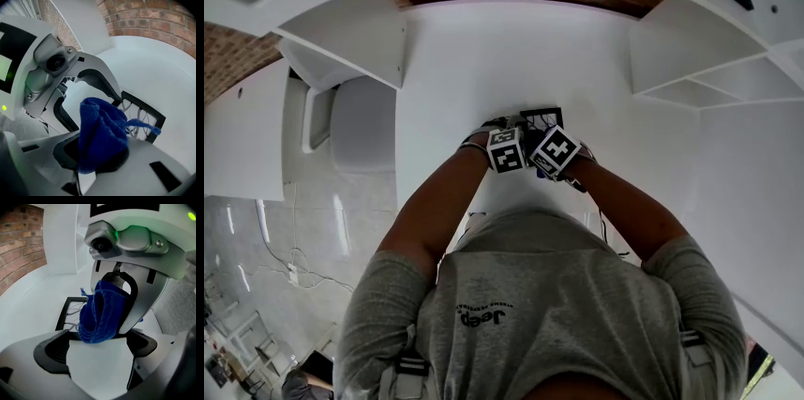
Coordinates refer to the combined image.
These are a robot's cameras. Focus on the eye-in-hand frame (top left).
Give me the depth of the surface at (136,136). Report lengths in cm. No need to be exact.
8
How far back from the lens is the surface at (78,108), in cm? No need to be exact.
17
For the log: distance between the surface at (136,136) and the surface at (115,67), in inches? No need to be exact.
9
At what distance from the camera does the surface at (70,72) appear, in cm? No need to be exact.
8
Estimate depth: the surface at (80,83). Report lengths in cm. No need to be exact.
23
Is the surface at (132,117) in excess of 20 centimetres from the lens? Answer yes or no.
No.
